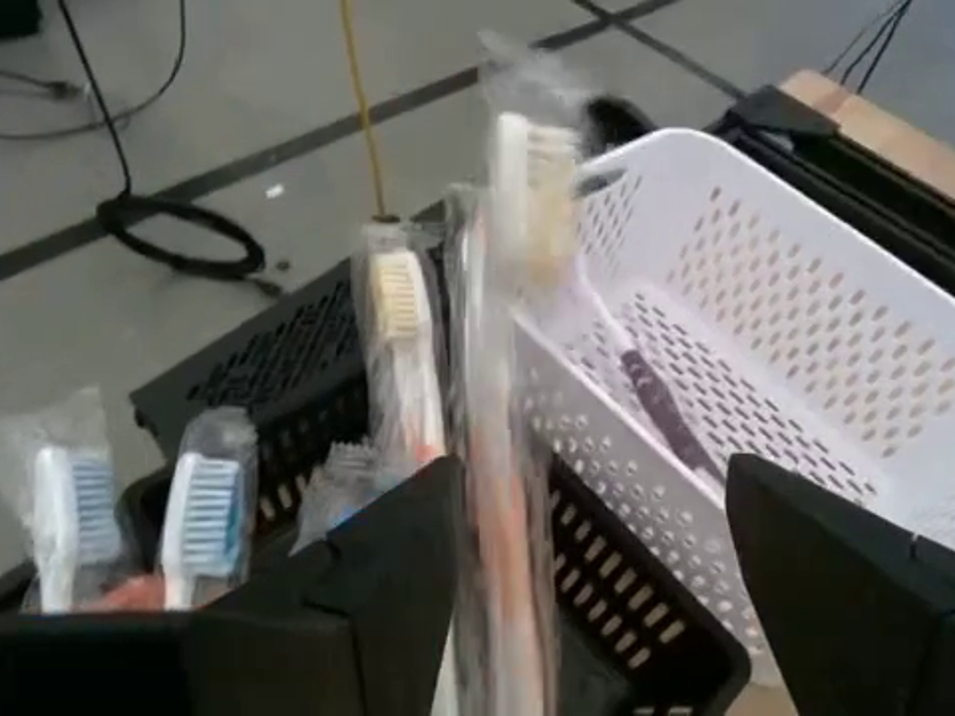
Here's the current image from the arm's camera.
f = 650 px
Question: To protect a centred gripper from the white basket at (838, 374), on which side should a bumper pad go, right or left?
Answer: right

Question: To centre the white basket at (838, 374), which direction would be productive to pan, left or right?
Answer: right

